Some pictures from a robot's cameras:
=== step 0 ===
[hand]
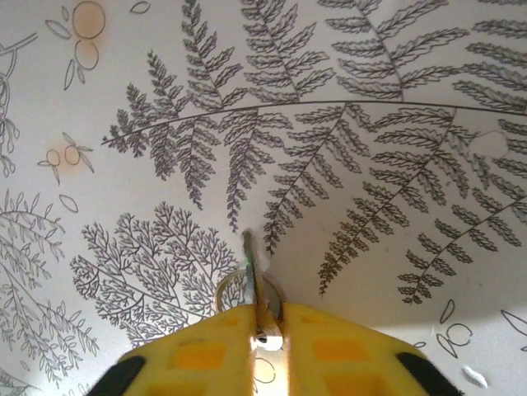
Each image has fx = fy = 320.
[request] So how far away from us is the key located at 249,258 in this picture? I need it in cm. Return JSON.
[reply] {"estimate_cm": 9.5}
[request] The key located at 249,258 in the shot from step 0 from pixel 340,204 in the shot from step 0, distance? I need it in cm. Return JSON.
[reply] {"estimate_cm": 3.1}
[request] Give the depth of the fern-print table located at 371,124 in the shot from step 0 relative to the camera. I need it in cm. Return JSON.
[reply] {"estimate_cm": 7.8}
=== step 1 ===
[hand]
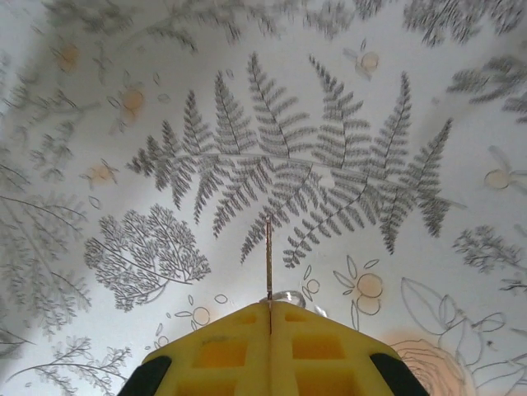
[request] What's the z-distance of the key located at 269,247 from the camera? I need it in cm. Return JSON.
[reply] {"estimate_cm": 14.9}
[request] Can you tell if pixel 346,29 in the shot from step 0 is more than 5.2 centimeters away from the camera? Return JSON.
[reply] {"estimate": true}
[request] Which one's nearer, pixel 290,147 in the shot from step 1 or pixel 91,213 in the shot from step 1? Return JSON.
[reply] {"estimate": "pixel 290,147 in the shot from step 1"}
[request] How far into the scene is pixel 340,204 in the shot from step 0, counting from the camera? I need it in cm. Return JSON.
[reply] {"estimate_cm": 8.4}
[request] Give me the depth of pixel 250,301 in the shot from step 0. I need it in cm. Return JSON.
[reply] {"estimate_cm": 9.8}
